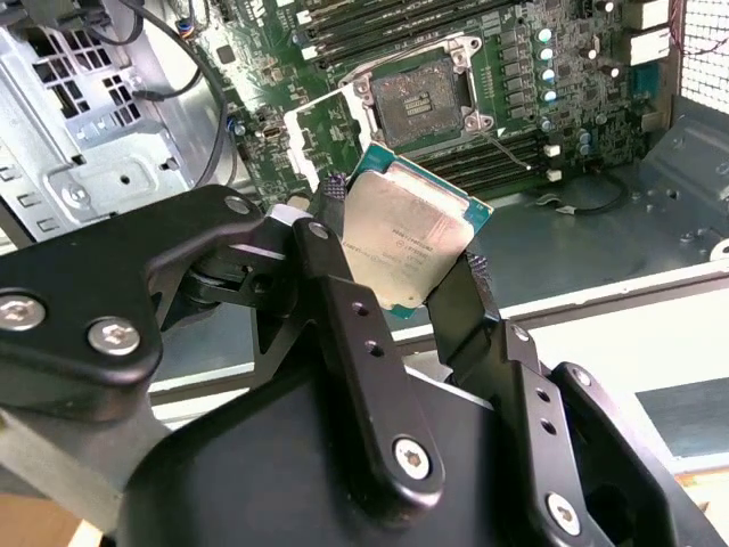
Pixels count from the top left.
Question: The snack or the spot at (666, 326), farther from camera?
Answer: I don't see the snack anywhere in the frame.

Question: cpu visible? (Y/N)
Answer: Y

